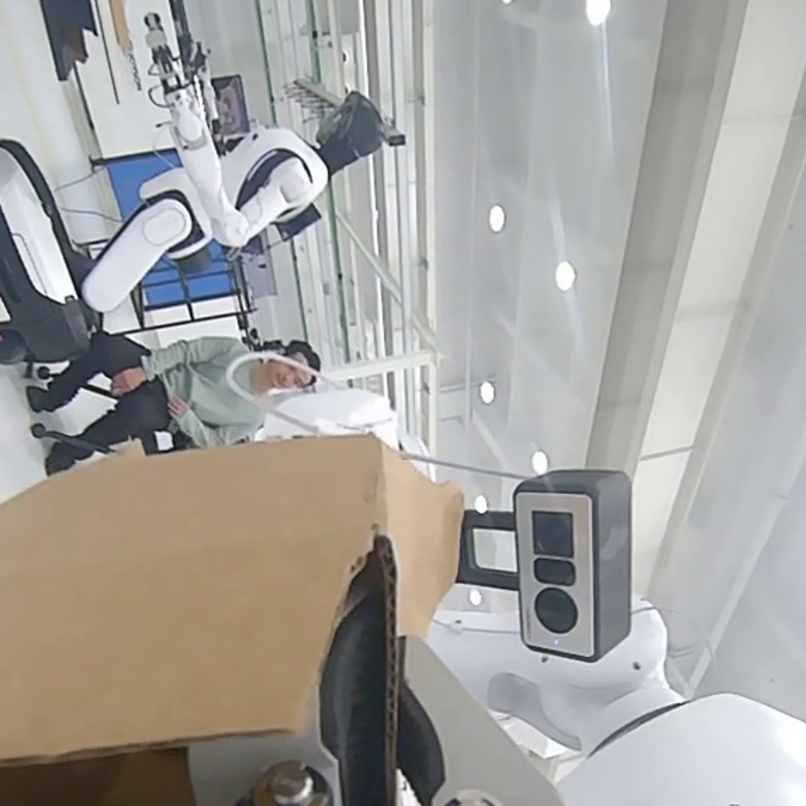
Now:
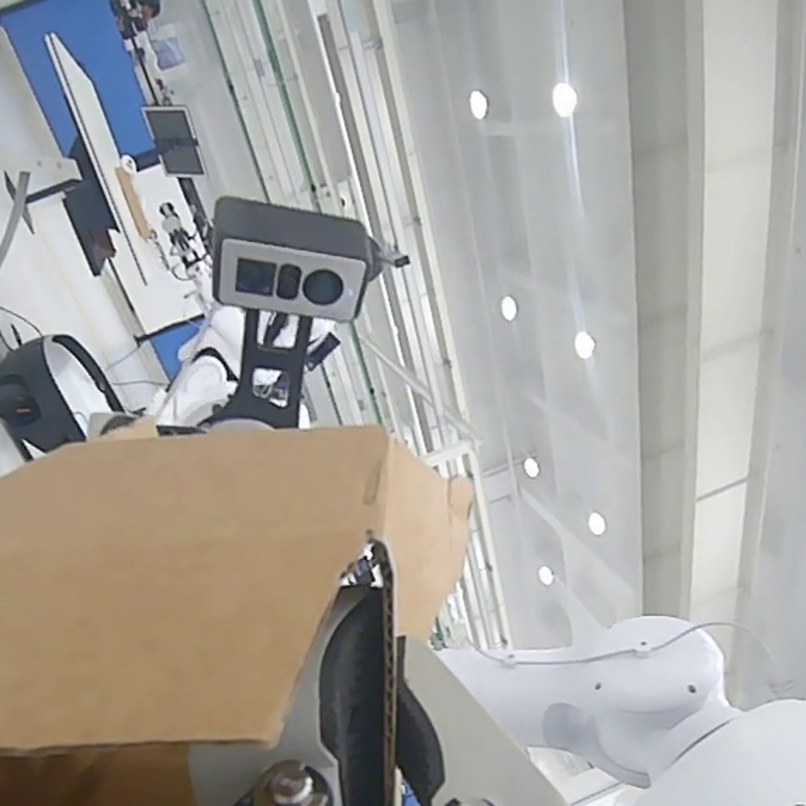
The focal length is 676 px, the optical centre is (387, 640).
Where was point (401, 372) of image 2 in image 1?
[374, 261]
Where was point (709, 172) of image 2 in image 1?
[726, 124]
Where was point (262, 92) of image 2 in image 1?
out of view
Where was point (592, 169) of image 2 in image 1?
[611, 90]
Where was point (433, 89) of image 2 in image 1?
out of view
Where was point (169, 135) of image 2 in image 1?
out of view
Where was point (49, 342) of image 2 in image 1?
out of view
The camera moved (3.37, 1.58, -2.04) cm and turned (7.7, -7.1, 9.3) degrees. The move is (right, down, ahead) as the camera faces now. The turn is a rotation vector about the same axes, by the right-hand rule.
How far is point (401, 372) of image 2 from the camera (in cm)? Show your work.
In image 1: (374, 261)
Lens distortion: small
With the camera's turn undone = (374, 261) rotated by (-7.7, 7.1, -9.3) degrees = (406, 372)
Shift in x = 406 − 401 = 5 px, too small to triangulate
Depth by eye ≈ 642.0 cm
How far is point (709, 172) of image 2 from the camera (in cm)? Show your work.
In image 1: (726, 124)
Lens distortion: too large to triangulate
Depth by eye ≈ 388.8 cm
